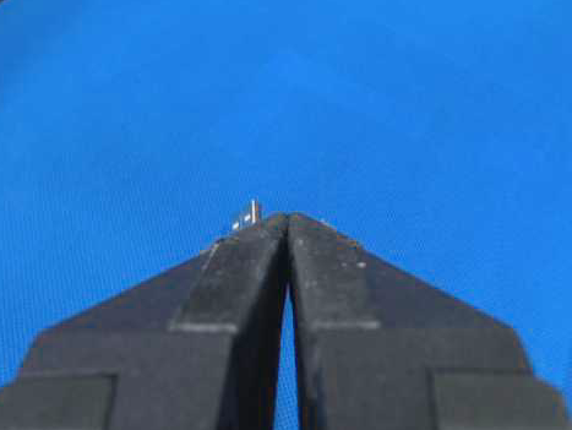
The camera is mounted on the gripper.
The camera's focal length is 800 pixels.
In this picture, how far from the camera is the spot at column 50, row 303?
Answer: Around 24.3 centimeters.
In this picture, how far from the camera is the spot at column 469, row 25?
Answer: Around 37.4 centimeters.
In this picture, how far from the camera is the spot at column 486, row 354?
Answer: Around 7.7 centimeters.
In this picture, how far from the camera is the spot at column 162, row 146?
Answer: Around 28.9 centimeters.
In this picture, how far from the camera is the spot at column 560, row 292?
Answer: Around 28.1 centimeters.
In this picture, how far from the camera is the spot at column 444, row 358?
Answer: Around 7.6 centimeters.
